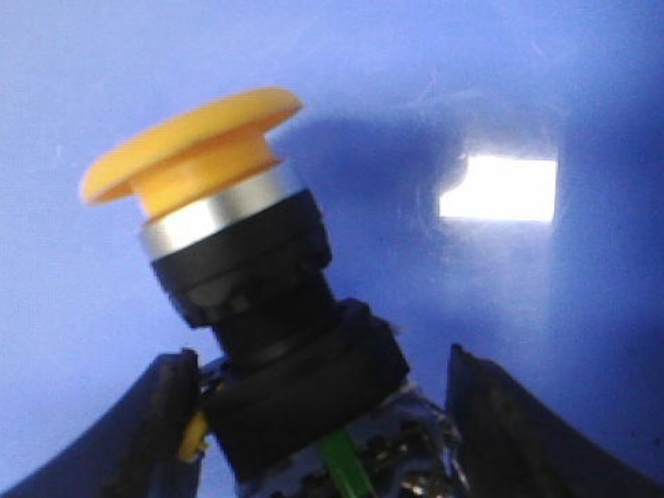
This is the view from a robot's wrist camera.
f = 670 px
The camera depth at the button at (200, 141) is 10.1 centimeters.
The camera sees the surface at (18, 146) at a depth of 16.3 centimeters.
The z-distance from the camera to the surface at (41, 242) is 16.6 centimeters.
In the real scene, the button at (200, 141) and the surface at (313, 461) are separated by 5.2 centimeters, point to point.
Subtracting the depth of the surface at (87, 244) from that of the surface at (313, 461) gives -6.1 centimeters.
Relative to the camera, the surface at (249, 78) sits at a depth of 15.7 centimeters.
